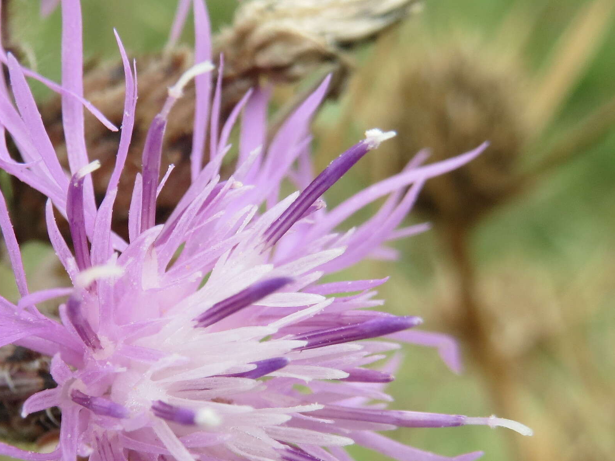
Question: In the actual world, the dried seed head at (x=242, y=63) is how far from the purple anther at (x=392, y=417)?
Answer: Approximately 26 millimeters.

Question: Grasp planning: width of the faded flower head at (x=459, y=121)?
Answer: I'd say 13 millimeters.

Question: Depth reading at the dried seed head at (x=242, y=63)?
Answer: Somewhere near 92 millimeters.

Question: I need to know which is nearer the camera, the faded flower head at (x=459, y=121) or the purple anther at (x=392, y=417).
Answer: The purple anther is closer to the camera.

